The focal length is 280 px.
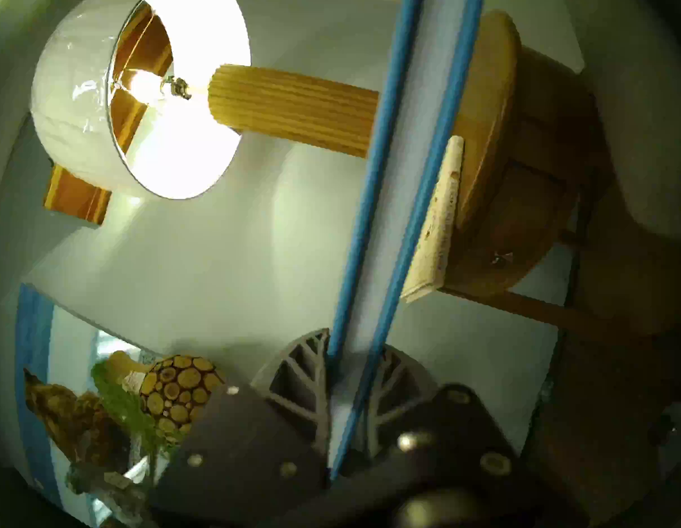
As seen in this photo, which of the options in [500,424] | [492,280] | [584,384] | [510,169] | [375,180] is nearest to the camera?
[375,180]

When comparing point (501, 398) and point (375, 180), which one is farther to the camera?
point (501, 398)

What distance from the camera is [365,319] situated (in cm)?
9.9

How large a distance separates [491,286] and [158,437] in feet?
2.566

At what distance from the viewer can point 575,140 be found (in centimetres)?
25.0

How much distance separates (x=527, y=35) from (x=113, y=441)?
2157 millimetres

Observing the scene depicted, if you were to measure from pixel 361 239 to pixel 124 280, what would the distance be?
3.356 feet

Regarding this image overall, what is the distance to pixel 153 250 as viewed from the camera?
0.824 metres

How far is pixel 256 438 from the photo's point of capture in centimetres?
6.1

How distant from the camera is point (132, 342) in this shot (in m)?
0.800

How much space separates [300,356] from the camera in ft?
0.338

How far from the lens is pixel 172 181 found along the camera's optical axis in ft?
1.979

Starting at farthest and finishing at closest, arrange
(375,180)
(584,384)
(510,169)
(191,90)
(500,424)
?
(500,424) > (584,384) > (191,90) > (510,169) > (375,180)

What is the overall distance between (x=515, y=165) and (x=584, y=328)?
42.3 cm

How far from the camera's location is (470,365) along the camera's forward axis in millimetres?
799

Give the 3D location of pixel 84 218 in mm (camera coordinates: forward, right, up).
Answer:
(808, -886, 156)

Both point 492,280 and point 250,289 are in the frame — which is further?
point 250,289

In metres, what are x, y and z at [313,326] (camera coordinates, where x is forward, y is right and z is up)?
(0.804, -0.082, -0.186)

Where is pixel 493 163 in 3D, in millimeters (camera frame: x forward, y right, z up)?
(256, 153, 100)

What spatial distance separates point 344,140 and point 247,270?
1.678ft

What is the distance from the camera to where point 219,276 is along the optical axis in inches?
32.14

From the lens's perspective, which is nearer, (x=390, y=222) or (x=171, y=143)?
(x=390, y=222)

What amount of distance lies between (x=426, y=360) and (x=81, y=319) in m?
1.170
